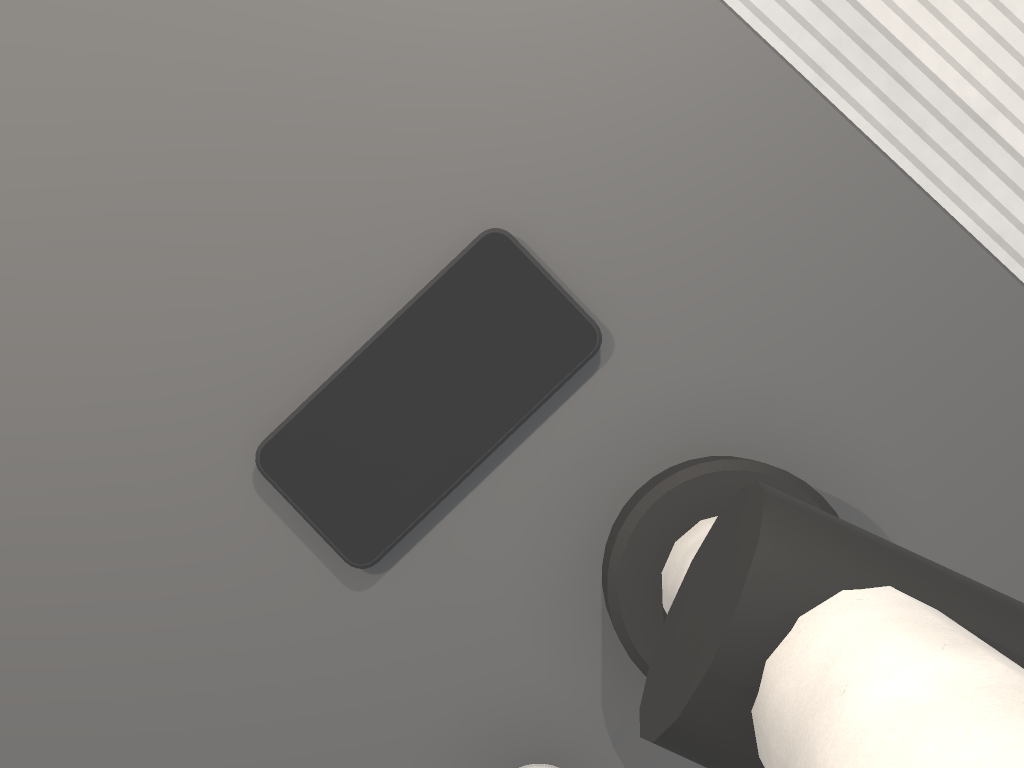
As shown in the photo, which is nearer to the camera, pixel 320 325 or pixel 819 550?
pixel 819 550

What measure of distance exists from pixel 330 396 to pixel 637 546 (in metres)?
0.139

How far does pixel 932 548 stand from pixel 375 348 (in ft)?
0.807

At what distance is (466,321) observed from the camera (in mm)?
498

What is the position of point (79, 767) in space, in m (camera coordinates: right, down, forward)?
(-0.180, 0.159, 0.504)

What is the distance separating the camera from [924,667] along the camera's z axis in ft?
0.749

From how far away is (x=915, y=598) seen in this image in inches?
11.81

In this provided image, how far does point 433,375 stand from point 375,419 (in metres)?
0.030

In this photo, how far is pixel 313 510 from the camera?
1.630 feet

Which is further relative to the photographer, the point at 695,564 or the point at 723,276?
the point at 723,276

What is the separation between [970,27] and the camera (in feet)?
4.142

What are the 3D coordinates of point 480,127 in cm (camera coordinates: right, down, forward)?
(-1.3, -10.7, 50.7)

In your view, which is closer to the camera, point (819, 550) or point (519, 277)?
point (819, 550)

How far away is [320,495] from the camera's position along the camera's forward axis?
0.497 metres

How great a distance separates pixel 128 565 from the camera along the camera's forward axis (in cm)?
50.5

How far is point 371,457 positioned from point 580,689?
13.0 cm

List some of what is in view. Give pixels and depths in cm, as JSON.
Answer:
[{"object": "phone", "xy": [428, 398], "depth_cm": 49.8}]

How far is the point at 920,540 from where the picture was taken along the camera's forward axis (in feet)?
1.660
